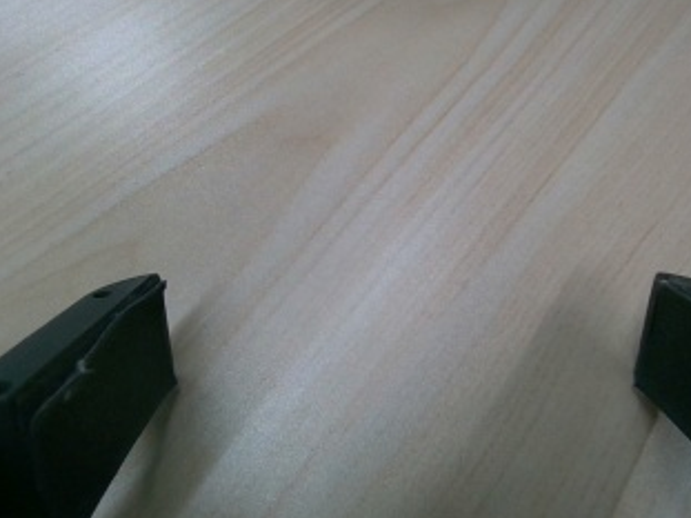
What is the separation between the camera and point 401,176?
0.124 m

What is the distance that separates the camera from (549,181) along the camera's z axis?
12.3 centimetres

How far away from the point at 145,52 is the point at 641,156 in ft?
0.469

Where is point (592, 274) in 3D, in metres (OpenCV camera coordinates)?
(0.058, 0.004, 0.112)

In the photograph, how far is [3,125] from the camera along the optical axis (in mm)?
132

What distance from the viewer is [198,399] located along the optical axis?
0.101 metres

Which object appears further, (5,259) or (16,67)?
(16,67)

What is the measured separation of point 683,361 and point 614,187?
5.9 centimetres

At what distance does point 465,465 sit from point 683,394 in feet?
0.134

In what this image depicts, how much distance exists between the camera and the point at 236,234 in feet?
0.386

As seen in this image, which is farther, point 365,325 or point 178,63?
point 178,63

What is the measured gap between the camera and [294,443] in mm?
97

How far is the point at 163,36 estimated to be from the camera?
0.146 meters

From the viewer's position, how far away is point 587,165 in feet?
0.409

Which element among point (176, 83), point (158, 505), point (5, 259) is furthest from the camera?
point (176, 83)

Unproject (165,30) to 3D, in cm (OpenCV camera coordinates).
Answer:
(-5.5, -7.0, 14.7)

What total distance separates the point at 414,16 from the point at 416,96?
3.3cm

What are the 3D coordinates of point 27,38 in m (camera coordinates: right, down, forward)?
(-0.096, -0.066, 0.146)

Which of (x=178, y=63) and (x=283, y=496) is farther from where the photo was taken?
(x=178, y=63)

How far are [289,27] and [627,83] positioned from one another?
3.97 inches

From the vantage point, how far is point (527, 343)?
10.5 centimetres

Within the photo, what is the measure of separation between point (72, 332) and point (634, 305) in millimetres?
112

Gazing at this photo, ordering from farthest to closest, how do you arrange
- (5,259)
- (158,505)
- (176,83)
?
(176,83) → (5,259) → (158,505)
